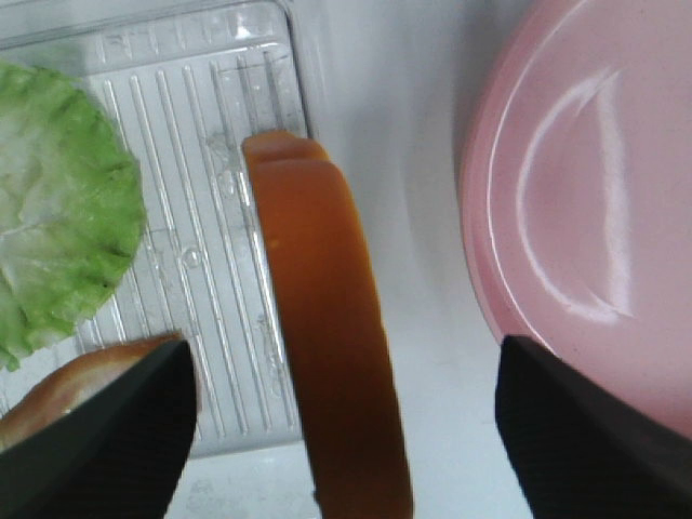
Q1. Tell me the gap between the fingertips and the crust at (336, 357). Report lengths in millimeters.
A1. 29 mm.

